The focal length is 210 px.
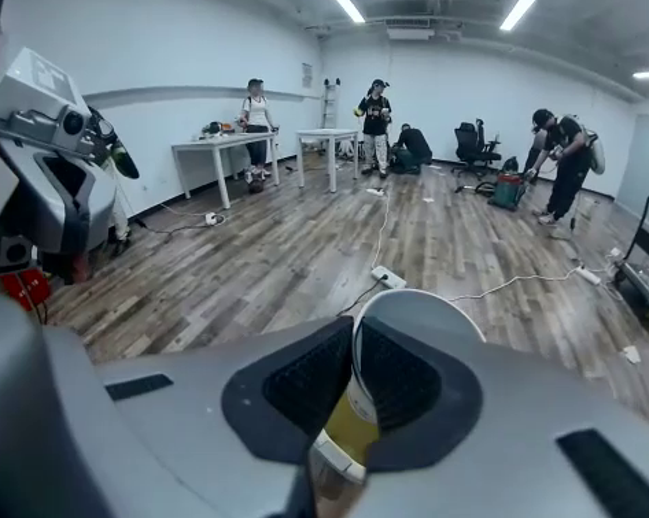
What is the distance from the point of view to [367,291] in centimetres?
124.0

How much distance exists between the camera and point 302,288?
1296mm

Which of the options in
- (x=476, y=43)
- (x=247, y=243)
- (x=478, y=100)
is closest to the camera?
(x=247, y=243)

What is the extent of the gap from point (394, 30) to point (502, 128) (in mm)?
3260

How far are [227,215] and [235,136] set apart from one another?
1.065 m

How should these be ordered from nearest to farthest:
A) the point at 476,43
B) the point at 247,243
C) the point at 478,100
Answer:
1. the point at 247,243
2. the point at 476,43
3. the point at 478,100

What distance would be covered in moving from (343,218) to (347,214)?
110 mm

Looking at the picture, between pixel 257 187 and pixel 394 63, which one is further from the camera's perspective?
pixel 394 63

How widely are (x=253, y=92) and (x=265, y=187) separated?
59.26 inches

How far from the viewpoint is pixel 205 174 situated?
2.804 meters

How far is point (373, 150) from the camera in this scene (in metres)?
3.192

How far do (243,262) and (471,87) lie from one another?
17.653ft

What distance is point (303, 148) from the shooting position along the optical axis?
4.444 metres

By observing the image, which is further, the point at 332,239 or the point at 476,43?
the point at 476,43

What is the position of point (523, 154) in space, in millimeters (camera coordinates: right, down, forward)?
(4544, -2219, 3032)

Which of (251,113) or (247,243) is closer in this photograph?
(247,243)

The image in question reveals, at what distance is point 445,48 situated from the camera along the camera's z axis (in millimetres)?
2537

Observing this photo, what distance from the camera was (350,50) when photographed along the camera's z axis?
135.68 inches

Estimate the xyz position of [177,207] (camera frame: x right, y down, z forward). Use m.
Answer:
(-1.907, -0.578, 2.387)

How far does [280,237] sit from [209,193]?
5.747 ft

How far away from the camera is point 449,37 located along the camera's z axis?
220.6 cm

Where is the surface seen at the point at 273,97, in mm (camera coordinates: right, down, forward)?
(-1121, -3112, 3326)

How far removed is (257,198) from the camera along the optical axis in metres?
2.545
